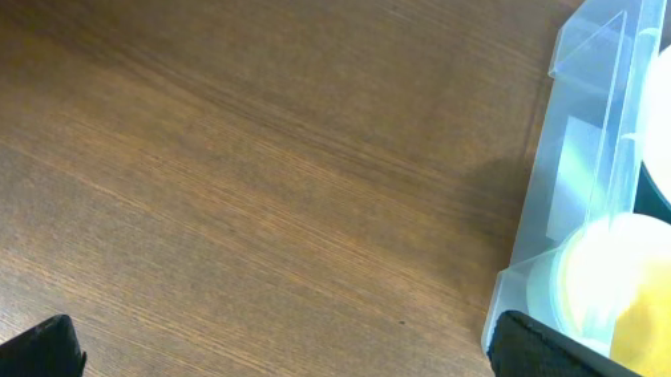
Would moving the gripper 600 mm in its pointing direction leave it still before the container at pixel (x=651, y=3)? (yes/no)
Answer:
No.
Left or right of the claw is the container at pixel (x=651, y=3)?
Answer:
right
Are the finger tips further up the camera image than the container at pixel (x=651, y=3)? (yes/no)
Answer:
No.
